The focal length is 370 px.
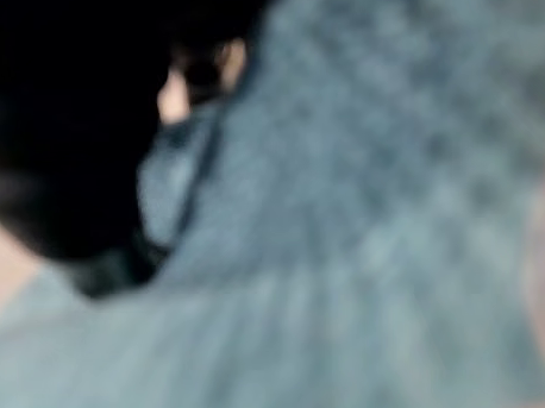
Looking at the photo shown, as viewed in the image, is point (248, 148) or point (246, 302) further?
point (248, 148)

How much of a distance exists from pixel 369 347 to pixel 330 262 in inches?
0.59

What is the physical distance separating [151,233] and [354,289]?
3.15 inches

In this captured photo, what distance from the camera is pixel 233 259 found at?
0.060 m

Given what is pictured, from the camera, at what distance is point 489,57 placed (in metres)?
0.068

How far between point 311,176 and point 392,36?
0.033m

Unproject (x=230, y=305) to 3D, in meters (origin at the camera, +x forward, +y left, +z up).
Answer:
(0.060, 0.007, -0.016)

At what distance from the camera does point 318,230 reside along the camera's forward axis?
0.067m

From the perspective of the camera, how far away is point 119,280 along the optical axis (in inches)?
3.73

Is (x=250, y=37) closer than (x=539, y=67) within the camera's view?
No

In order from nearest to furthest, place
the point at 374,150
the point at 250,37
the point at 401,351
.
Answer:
the point at 401,351, the point at 374,150, the point at 250,37

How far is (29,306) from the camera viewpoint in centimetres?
8.9

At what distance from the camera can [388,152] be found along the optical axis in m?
0.070

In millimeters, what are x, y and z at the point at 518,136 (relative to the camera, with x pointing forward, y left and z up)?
(63, -38, 11)

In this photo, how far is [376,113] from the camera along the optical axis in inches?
2.93

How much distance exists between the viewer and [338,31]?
3.40 inches

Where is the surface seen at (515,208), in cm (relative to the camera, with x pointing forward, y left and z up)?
(5.9, -3.6, -0.1)

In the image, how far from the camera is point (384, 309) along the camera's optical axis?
5.6cm

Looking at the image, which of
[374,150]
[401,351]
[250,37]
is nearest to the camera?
[401,351]

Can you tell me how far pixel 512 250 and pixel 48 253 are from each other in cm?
8.8

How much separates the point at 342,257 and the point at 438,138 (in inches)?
1.05

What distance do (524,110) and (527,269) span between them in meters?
0.026
